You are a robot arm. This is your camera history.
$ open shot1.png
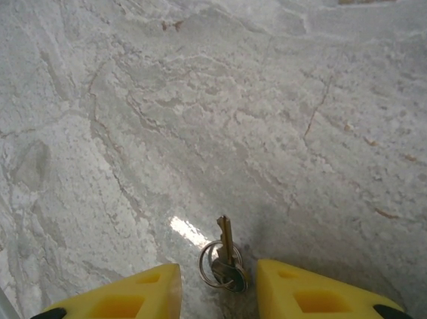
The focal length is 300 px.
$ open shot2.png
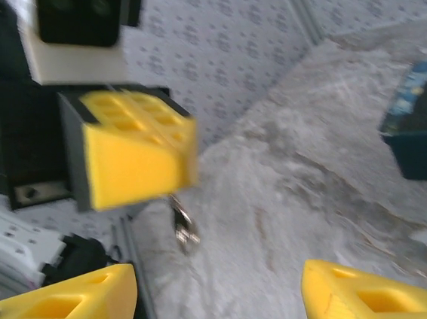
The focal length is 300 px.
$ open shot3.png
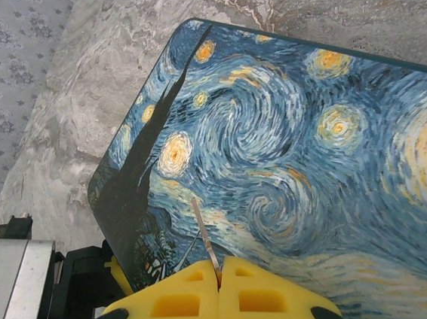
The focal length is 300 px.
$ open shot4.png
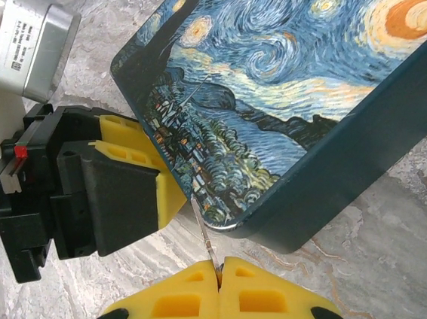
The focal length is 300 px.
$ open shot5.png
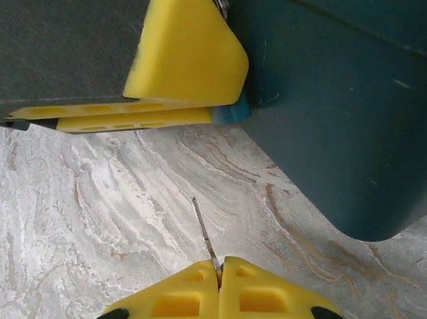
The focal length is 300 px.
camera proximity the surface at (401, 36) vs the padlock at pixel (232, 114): the surface at (401, 36)
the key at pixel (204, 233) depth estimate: 14.2 cm
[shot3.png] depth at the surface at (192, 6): 31.5 cm
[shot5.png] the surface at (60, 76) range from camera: 5.1 cm
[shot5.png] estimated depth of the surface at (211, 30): 6.8 cm
